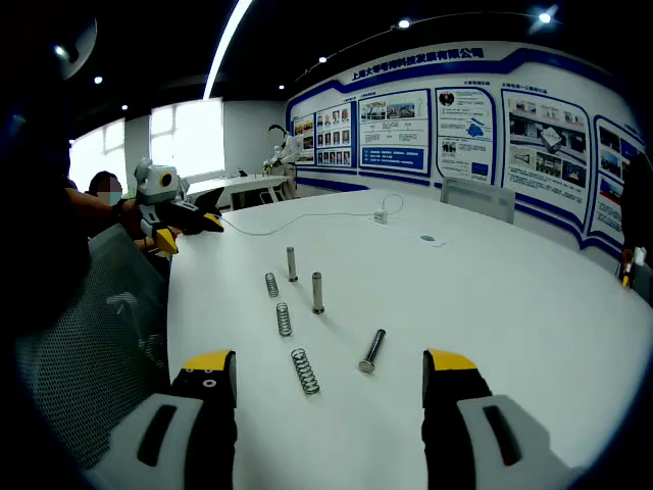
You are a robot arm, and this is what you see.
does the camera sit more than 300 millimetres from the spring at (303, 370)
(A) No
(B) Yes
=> (A)
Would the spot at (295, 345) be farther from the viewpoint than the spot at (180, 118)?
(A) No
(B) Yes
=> (A)
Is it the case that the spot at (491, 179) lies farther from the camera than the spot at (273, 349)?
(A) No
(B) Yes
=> (B)
